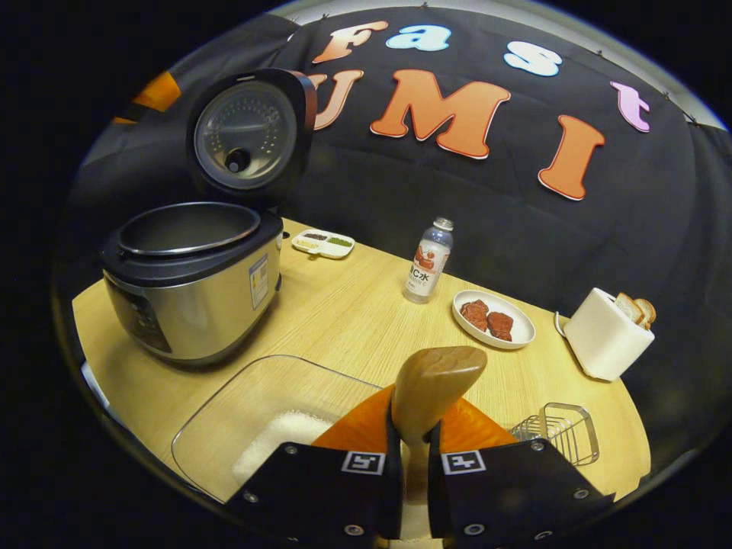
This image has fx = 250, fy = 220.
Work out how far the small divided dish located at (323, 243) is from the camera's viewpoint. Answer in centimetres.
67.9 cm
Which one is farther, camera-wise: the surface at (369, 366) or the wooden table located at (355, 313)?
the wooden table located at (355, 313)
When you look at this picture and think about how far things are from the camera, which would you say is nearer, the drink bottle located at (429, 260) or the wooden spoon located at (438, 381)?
the wooden spoon
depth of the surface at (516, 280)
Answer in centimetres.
63.0 cm
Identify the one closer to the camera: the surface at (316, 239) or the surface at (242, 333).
the surface at (242, 333)
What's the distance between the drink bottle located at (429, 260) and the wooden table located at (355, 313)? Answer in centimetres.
17.8 cm
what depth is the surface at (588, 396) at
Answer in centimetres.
25.5 cm
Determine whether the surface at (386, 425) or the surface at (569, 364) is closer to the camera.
the surface at (386, 425)
